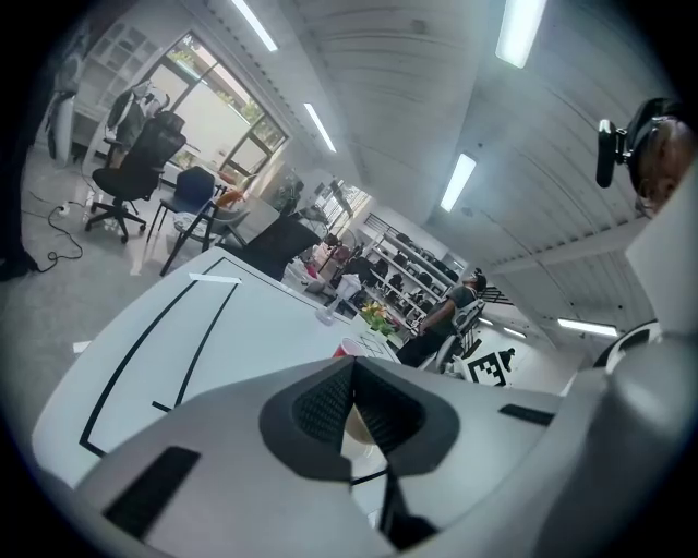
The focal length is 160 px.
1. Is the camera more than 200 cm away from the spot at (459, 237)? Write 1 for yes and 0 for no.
1
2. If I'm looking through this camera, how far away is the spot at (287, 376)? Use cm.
7.3
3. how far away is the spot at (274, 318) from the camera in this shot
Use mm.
379
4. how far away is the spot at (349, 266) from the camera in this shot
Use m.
3.232
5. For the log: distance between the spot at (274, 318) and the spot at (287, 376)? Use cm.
34.7
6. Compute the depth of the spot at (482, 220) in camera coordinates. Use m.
2.320
